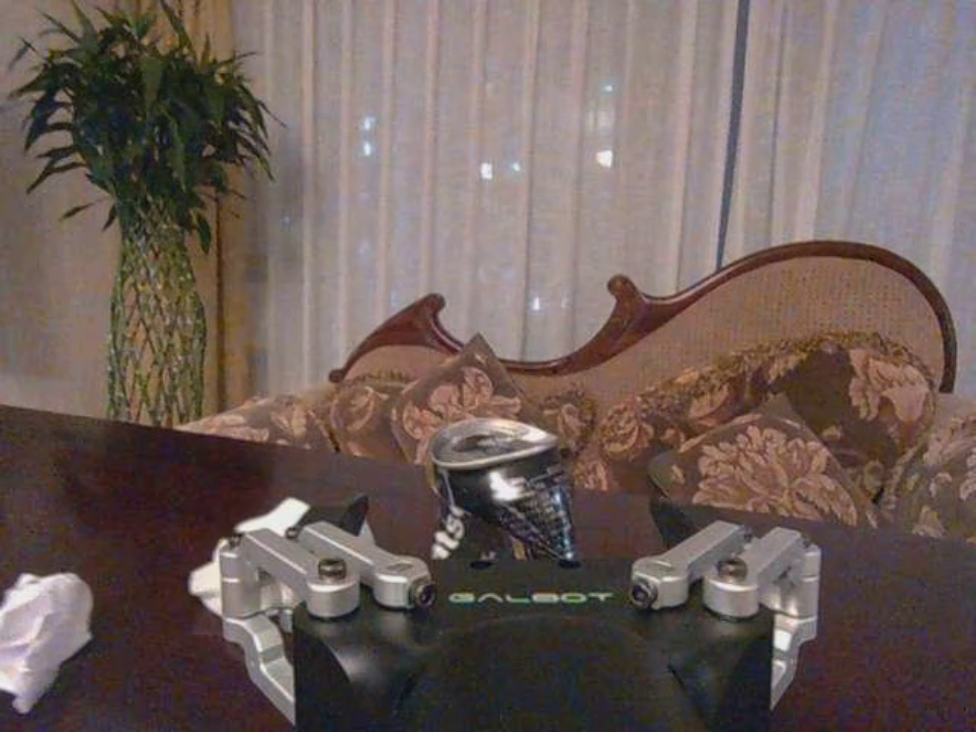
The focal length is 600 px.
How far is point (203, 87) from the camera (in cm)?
184.5
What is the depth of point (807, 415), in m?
1.302
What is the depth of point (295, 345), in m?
2.724
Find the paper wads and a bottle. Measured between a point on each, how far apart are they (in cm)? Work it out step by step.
Paper wads: at (38, 632), depth ≈ 23.4 cm
Bottle: at (504, 485), depth ≈ 23.3 cm
Difference across the image ≈ 19.4 cm
Depth difference = 23.4 − 23.3 = 0.1 cm
Total distance = √(difference across the image² + depth difference²) = √(19.4² + 0.1²) = 19.4 cm
